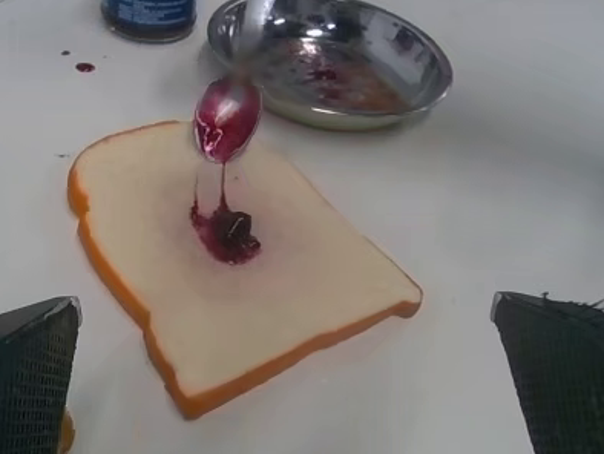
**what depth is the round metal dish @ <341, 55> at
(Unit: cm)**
39.2 cm

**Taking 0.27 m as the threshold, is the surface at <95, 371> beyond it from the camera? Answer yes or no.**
No

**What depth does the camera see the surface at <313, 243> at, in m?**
0.254 m

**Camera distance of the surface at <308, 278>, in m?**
0.241 m

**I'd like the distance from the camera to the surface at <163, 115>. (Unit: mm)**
319 mm

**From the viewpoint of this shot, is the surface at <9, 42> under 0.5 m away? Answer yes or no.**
Yes

